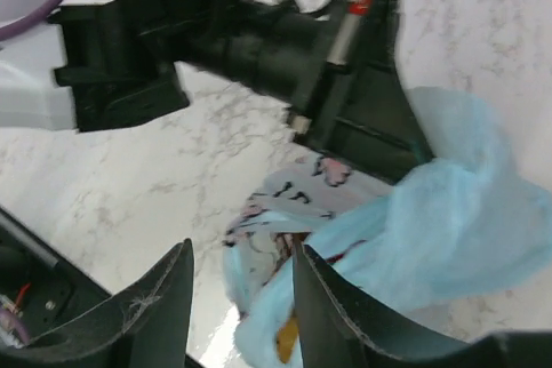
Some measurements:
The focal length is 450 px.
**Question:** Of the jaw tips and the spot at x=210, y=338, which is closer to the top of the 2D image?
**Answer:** the jaw tips

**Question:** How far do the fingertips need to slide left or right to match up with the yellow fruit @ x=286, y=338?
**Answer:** right by 2.4 centimetres

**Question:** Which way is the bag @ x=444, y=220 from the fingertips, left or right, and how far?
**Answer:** right by 9.6 centimetres

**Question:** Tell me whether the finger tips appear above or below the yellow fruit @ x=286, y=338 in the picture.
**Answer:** above

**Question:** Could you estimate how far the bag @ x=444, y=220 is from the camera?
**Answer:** 21.2 centimetres

